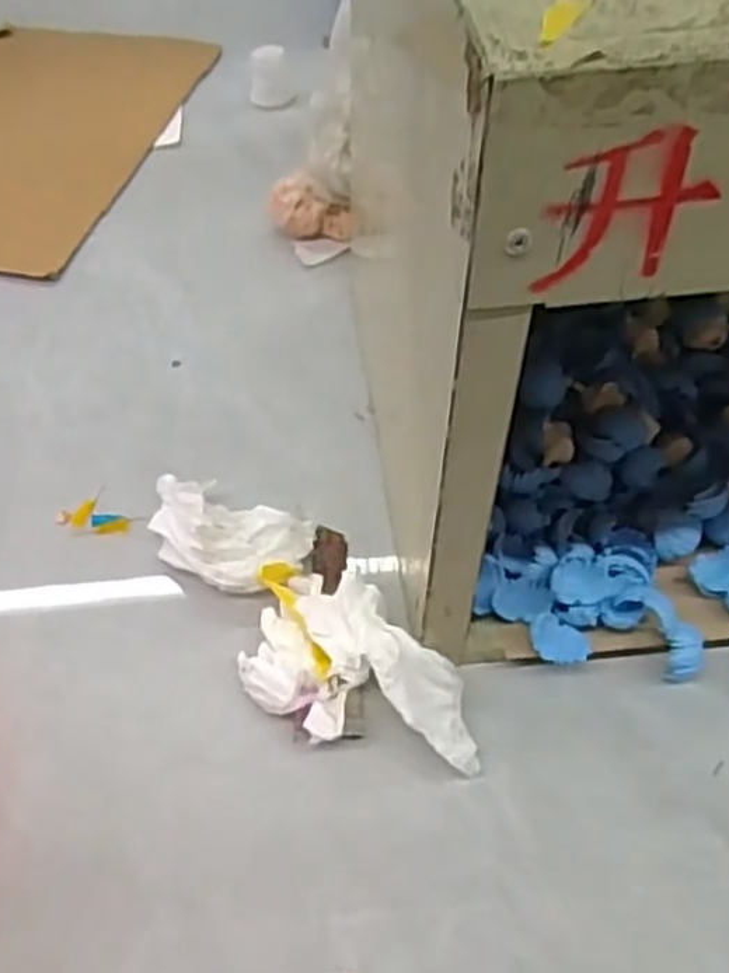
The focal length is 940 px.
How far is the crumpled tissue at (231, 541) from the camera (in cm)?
47.2
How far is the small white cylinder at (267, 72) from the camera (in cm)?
76.4
